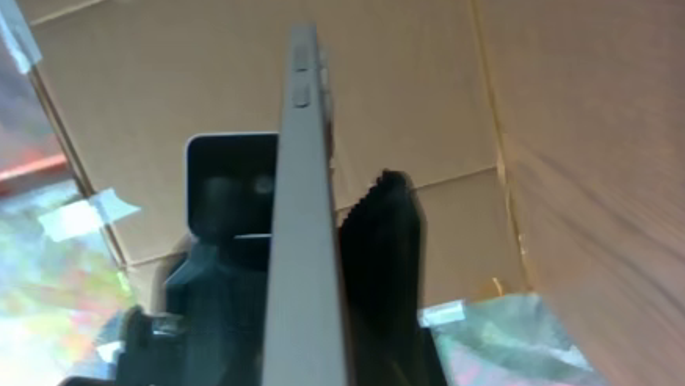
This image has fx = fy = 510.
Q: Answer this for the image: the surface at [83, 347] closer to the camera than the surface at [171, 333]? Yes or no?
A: No.
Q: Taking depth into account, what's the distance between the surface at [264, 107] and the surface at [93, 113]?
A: 242 mm.
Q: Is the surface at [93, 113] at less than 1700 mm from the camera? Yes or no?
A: Yes.
